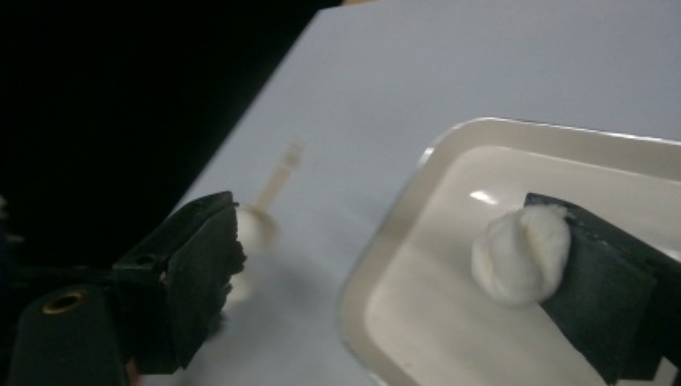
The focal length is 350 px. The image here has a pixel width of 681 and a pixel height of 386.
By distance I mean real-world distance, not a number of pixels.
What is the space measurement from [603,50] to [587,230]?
17.4cm

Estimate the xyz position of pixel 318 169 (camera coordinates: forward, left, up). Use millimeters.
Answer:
(310, 19, 20)

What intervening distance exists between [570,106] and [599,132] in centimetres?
4.2

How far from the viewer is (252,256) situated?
1.009ft

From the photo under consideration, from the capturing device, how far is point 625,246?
71mm

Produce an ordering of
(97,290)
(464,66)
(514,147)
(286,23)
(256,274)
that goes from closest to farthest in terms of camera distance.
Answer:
(97,290), (514,147), (464,66), (256,274), (286,23)

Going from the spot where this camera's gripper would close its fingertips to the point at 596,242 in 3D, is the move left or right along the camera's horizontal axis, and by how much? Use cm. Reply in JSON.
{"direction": "right", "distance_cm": 4.6}

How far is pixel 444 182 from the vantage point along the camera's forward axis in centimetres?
21.7

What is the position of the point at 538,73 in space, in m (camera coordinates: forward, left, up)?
(0.215, -0.123, 0.074)

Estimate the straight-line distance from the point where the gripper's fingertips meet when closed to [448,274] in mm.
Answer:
97

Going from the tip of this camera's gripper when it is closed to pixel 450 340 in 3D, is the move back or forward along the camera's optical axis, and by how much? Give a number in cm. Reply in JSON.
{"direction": "forward", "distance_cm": 5.7}

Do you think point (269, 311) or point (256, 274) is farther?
point (256, 274)

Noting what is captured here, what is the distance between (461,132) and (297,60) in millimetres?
311

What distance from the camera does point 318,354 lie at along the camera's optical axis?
21.6cm

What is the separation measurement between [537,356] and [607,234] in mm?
94

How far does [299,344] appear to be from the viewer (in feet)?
0.751

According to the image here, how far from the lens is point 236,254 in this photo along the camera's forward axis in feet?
0.316

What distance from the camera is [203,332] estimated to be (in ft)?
0.254

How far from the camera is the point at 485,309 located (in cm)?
16.6

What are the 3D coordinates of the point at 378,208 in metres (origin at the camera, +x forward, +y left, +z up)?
(0.244, -0.027, -0.011)

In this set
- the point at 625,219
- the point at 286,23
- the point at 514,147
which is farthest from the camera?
the point at 286,23

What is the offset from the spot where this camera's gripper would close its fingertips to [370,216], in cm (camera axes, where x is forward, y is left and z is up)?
(13.2, -1.2, -1.0)

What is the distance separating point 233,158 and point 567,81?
350 mm

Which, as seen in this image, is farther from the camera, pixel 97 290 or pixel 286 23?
pixel 286 23

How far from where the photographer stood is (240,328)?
0.893ft

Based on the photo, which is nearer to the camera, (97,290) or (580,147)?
(97,290)

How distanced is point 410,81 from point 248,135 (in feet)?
0.756
